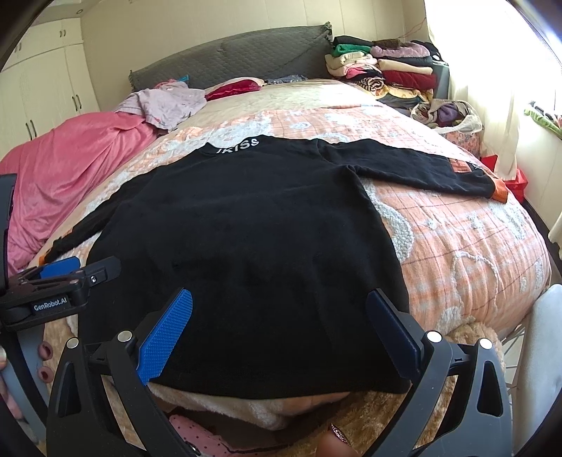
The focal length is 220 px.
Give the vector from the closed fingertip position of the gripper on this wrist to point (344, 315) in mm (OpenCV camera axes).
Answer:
(56, 38, 44)

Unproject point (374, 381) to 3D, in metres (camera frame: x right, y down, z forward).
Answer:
(0.086, 0.137, 0.146)

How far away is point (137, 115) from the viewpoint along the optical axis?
735mm

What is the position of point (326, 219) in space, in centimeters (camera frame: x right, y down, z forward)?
(5.3, -1.3, 24.1)

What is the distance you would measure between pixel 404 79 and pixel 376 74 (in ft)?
0.806

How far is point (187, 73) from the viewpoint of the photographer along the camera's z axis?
1591 millimetres

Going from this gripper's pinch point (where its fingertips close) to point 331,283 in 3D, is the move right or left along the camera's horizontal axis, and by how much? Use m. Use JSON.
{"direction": "right", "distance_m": 0.046}

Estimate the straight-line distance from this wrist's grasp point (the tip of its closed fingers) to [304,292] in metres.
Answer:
0.068

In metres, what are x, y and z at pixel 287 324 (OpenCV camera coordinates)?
(0.007, 0.083, 0.176)

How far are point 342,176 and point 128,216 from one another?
34.8 cm

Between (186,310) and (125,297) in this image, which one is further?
(125,297)

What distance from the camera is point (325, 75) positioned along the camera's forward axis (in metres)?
1.658

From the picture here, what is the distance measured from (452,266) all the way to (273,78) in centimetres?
212.7

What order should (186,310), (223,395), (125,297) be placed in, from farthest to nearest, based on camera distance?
(125,297) > (223,395) > (186,310)

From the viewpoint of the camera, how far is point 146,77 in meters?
1.530

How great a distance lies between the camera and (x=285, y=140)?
422 mm

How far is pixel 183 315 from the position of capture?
0.329 feet

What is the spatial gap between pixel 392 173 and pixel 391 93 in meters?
1.549

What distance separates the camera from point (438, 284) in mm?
174

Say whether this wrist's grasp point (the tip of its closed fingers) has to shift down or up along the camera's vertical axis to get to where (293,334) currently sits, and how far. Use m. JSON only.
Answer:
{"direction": "down", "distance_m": 0.054}

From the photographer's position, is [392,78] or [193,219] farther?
[392,78]

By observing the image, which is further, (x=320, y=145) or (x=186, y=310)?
(x=320, y=145)

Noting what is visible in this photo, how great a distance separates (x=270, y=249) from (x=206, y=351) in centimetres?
12.2

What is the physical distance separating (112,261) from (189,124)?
3.047 ft

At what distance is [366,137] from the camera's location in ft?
1.423

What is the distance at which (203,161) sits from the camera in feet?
1.351

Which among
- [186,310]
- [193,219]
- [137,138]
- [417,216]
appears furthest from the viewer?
[137,138]
